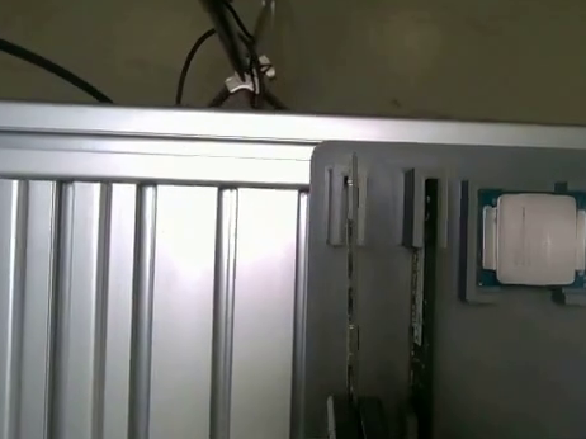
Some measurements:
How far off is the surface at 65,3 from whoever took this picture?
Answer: 111.6 cm.
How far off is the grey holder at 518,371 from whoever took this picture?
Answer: 23.7 cm.
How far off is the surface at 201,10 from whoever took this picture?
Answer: 111.3 cm.
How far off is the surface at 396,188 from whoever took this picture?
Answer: 23.7 cm.
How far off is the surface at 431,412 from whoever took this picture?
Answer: 22.2 cm.
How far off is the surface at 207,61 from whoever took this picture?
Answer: 110.1 cm.
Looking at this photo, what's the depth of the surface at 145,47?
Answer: 111.0 cm.
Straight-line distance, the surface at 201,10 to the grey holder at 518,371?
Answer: 107.3 cm.
